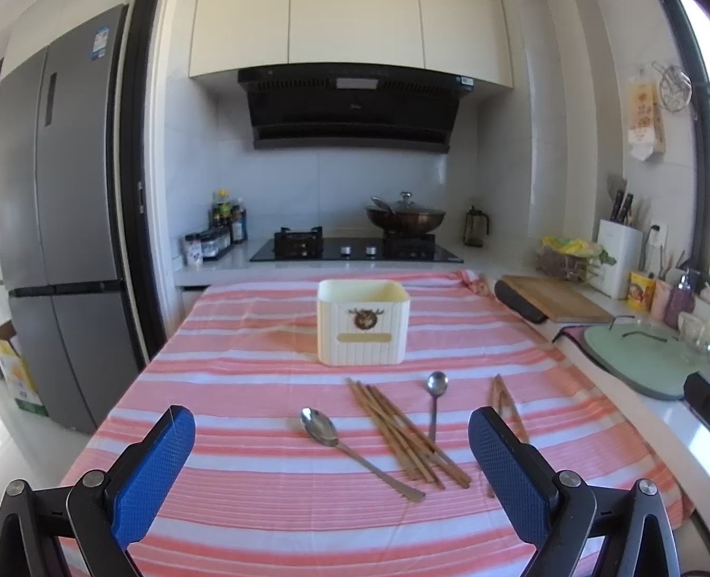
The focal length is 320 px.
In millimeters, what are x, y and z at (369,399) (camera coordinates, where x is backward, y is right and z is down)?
(-475, 24, 168)

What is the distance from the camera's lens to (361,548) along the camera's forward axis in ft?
0.776

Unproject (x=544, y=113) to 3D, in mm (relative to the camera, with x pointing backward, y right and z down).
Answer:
(-942, 721, -669)

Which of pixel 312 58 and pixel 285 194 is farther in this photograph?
pixel 285 194

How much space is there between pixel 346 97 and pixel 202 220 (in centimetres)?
76.8

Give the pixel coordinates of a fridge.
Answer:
(54, 221)

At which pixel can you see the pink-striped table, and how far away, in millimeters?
(254,520), 259 millimeters

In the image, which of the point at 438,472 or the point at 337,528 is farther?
the point at 438,472

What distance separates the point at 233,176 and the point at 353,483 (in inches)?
55.99

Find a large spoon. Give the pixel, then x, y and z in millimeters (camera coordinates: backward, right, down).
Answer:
(334, 438), at (-385, -25, 191)

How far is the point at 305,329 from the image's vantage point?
702 millimetres

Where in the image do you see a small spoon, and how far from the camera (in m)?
[436, 391], 0.491 m

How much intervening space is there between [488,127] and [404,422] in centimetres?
139.3

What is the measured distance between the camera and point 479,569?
0.661 feet

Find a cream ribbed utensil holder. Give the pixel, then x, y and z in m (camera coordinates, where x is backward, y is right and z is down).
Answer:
(363, 322), at (-0.541, 0.014, 0.056)

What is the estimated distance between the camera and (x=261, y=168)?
1.394 meters

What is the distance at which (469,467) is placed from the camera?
0.340 metres

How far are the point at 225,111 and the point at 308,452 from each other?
1.504 m

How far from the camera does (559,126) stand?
95.8 centimetres

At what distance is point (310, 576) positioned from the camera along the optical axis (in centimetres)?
20.3

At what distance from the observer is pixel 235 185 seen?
1.404 metres

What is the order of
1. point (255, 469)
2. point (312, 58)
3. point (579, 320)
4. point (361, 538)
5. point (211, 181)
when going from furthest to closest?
point (211, 181) → point (312, 58) → point (579, 320) → point (255, 469) → point (361, 538)
